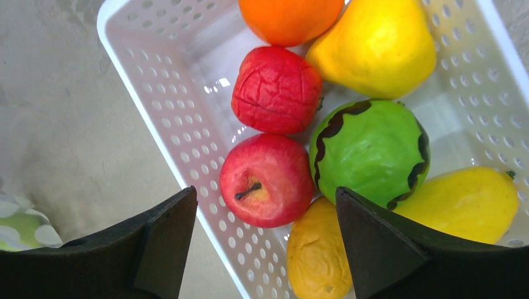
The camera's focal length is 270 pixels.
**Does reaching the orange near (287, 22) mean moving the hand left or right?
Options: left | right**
right

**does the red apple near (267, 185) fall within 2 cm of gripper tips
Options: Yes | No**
No

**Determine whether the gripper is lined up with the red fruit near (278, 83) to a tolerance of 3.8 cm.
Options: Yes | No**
Yes

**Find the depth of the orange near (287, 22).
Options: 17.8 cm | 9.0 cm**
17.8 cm

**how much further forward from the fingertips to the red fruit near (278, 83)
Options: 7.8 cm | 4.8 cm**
7.8 cm

